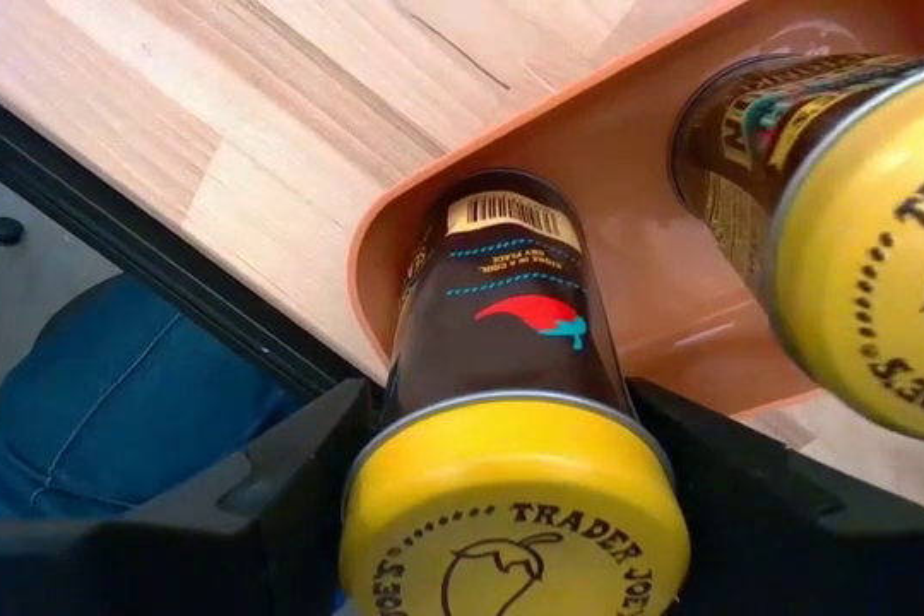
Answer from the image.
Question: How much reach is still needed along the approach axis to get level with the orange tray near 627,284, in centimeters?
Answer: ~8.3 cm

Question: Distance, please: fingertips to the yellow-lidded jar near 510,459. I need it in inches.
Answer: ~1.6 in

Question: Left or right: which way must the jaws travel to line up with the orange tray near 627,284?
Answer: right

